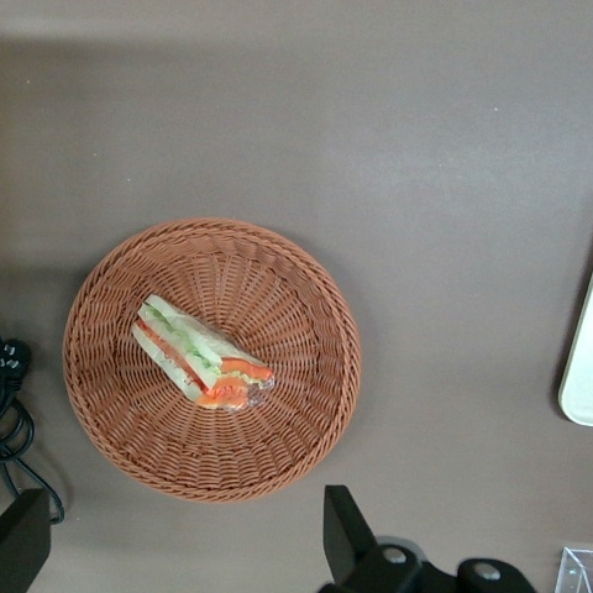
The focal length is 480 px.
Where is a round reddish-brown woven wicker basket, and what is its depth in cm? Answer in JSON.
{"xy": [231, 272], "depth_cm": 49.0}
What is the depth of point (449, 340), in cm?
51.2
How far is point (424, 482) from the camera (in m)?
0.545
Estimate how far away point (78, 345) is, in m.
0.471
